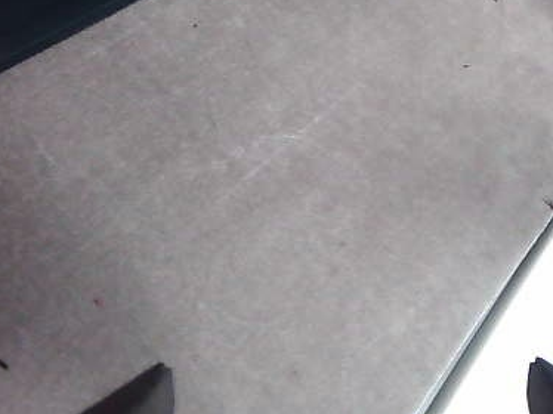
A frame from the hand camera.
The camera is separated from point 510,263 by 38.9 centimetres.
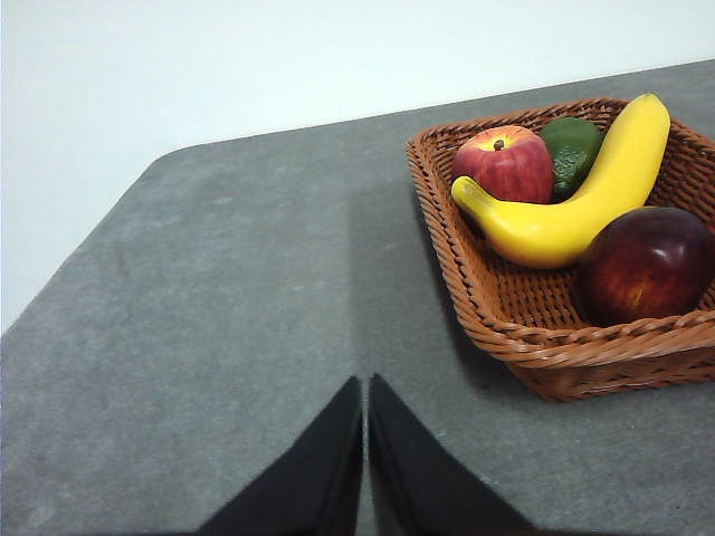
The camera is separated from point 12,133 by 67.9 centimetres.
